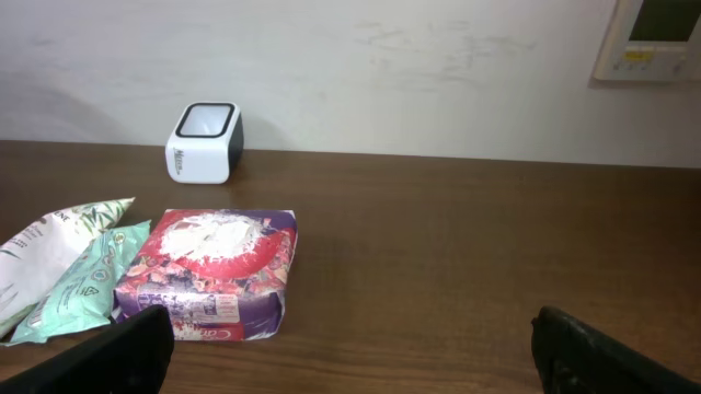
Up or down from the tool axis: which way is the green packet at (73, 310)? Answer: down
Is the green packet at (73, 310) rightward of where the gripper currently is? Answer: No.
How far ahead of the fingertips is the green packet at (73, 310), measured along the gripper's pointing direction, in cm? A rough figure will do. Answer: 14
